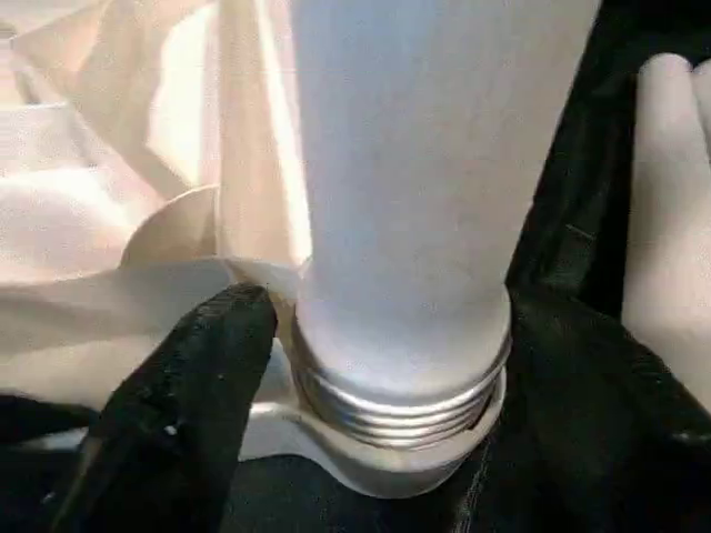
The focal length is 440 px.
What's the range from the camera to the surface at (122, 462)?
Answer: The depth of the surface at (122, 462) is 0.060 m.
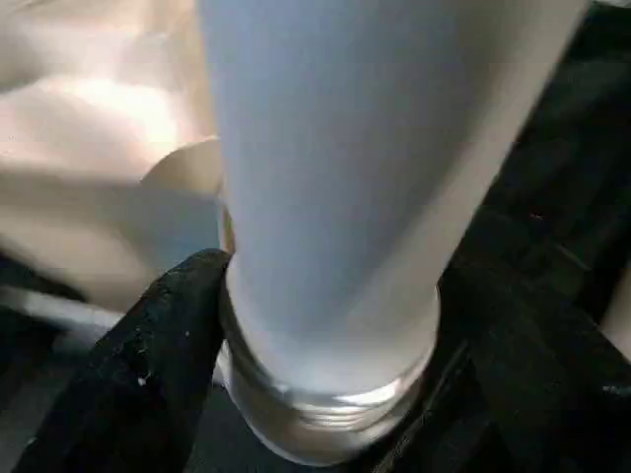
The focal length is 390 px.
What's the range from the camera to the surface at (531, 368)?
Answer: The depth of the surface at (531, 368) is 0.070 m.
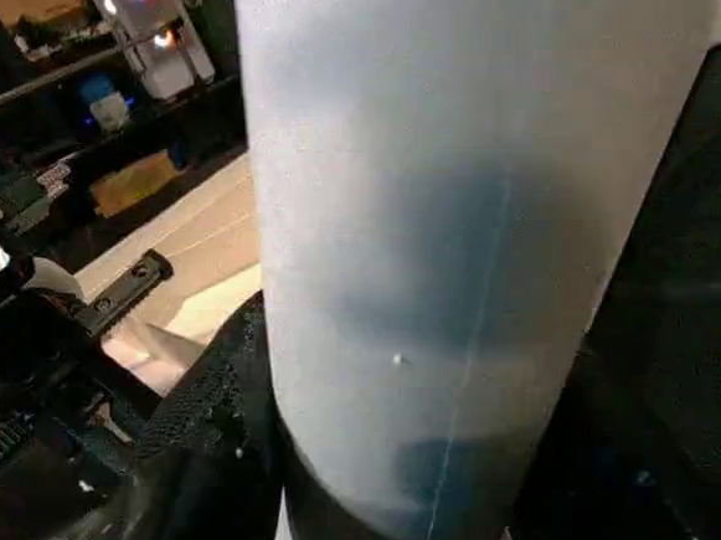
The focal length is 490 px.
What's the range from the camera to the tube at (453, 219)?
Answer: The depth of the tube at (453, 219) is 0.045 m.
